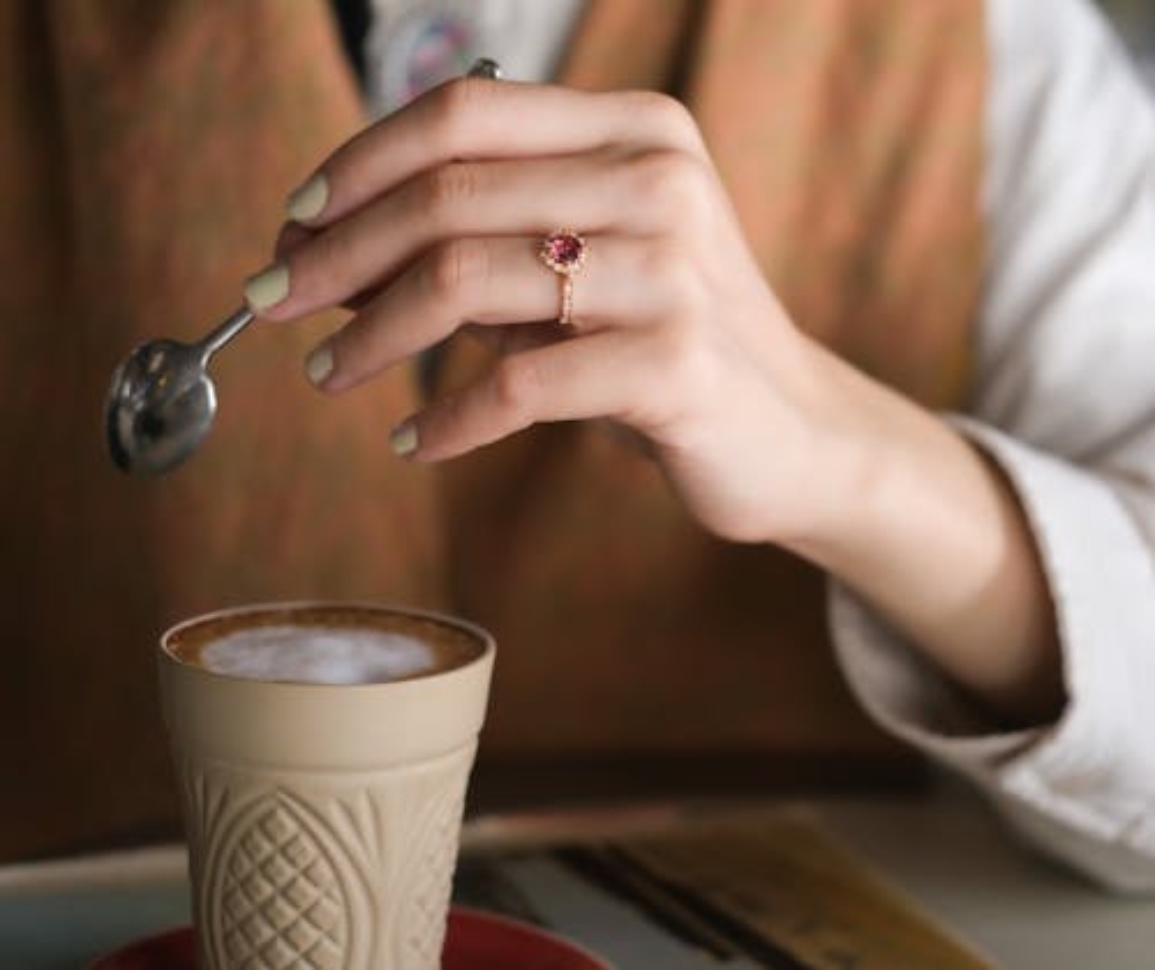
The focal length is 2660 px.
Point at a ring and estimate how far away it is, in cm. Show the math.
Location: (564, 264)
Opposite edges: (562, 229), (567, 324)
Size in the image = sqrt((567 - 562)**2 + (324 - 229)**2) = 95 px
Physical size ~ 1.9 cm
Depth = focal length * physical size / size in the image = 2660 * 1.9 / 95 = 53.2 cm
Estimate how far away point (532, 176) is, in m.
0.517
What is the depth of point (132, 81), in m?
0.740
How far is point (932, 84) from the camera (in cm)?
75.0
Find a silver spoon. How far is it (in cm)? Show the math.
Location: (179, 386)
Opposite edges: (114, 460), (483, 58)
Size in the image = sqrt((483 - 114)**2 + (460 - 58)**2) = 546 px
Physical size ~ 11.8 cm
Depth = focal length * physical size / size in the image = 2660 * 11.8 / 546 = 57.5 cm
